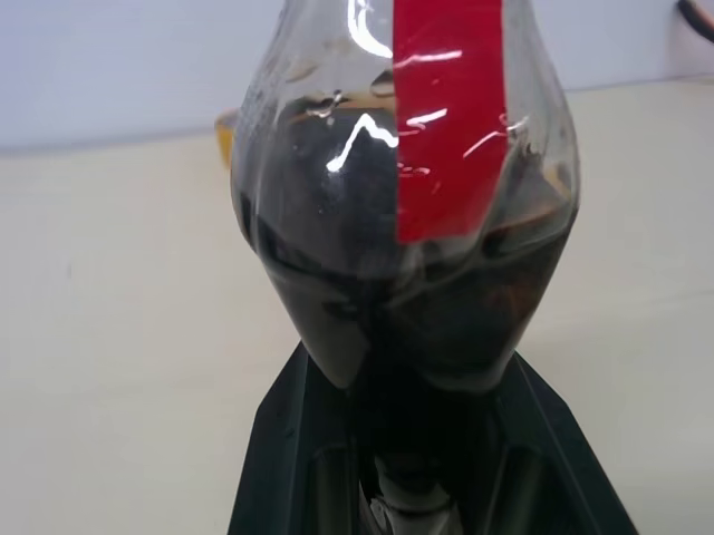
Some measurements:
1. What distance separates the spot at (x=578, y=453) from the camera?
6 centimeters
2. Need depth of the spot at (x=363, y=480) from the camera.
7 centimeters
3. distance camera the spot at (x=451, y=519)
7 centimeters
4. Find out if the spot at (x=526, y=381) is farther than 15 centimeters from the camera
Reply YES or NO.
NO
